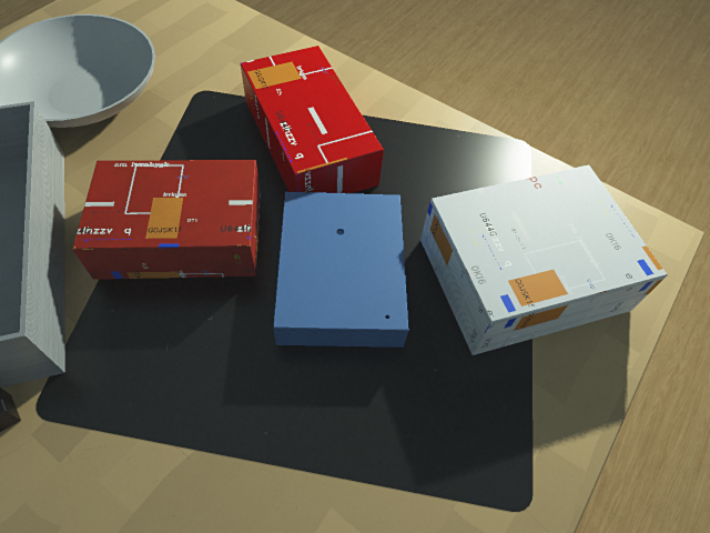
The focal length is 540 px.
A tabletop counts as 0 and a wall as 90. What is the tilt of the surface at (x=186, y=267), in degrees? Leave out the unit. 90
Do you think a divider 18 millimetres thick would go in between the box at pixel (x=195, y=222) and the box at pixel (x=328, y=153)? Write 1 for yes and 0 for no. 1
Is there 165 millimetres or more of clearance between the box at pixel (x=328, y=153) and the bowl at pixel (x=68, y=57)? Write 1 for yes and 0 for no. 0
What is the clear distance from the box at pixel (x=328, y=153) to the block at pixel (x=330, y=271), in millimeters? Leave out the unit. 5
